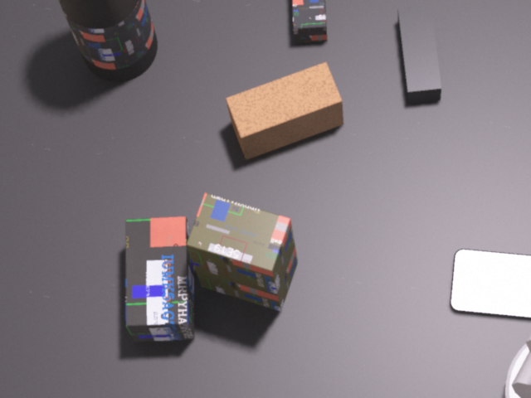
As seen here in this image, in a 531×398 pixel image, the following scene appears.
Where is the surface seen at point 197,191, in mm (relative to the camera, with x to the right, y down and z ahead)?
(-75, -8, 2035)

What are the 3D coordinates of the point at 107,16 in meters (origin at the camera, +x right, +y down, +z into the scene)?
(-0.165, -0.191, 1.906)

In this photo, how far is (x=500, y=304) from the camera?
196.5cm

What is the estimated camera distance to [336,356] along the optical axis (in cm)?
196.8

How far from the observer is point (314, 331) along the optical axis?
6.489ft

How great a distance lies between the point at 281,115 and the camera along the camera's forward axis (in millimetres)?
1976

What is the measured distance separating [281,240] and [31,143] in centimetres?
37.6

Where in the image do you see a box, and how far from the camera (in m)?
[158,279], 1.930 m

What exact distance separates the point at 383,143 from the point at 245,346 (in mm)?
277

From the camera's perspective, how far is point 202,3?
6.902 feet

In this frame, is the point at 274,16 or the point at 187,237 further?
the point at 274,16

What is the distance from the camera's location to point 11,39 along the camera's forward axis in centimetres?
210.6

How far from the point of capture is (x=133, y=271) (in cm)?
193.5

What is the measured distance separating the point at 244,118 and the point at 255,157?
0.08 m

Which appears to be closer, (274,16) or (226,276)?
(226,276)

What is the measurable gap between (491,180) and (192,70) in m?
0.36

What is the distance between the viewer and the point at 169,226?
6.389 feet
